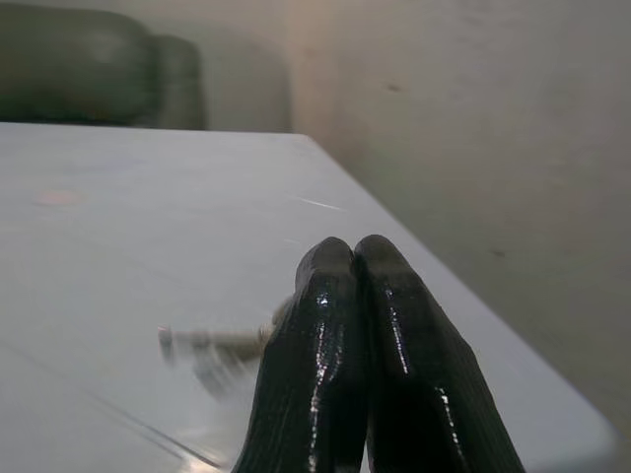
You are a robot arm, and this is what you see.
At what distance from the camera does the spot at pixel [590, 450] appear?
Approximately 20.5cm
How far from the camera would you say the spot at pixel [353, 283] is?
Approximately 7.5cm
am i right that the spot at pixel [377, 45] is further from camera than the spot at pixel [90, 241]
Yep
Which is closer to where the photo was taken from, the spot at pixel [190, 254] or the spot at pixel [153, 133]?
The spot at pixel [190, 254]
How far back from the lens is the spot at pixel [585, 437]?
Approximately 21.1cm
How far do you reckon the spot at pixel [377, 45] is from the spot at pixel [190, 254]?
Approximately 81.3cm
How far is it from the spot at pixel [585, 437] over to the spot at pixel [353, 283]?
Approximately 21.6cm
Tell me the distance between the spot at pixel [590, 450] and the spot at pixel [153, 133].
Approximately 93.9cm
